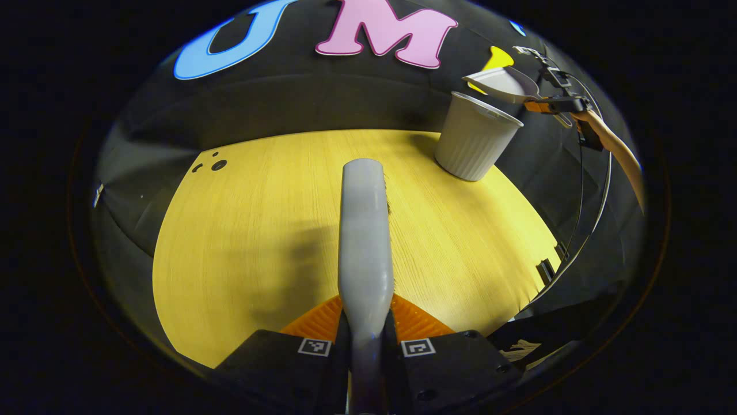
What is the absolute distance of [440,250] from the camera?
330mm

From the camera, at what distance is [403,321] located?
0.310ft

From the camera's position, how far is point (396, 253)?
1.040 ft

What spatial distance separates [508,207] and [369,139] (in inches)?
20.19

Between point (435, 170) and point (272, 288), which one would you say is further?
point (435, 170)

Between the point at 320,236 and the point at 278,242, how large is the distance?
7.9 centimetres

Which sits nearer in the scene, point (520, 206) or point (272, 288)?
point (272, 288)

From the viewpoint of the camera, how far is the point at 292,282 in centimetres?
25.6

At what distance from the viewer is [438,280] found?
287 millimetres

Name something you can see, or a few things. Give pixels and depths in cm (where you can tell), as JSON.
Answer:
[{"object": "dustpan", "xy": [500, 83]}, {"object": "white ribbed garbage bin", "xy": [475, 138], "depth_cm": 38.0}, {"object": "cable", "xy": [591, 232]}, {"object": "small broom", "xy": [364, 230], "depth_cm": 12.0}, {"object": "yellow wooden desktop", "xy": [259, 230], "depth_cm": 30.7}]

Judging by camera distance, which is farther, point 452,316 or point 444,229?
point 444,229

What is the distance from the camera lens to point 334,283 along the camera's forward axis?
0.266 m

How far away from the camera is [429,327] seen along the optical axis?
8.5 cm

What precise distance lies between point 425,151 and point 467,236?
0.362 m

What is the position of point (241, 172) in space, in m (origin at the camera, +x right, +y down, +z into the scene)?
(-0.342, -0.118, 0.404)

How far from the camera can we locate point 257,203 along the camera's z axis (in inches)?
13.72

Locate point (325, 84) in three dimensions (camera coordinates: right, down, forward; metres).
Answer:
(-0.120, -0.399, 0.388)

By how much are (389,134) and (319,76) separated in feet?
1.128
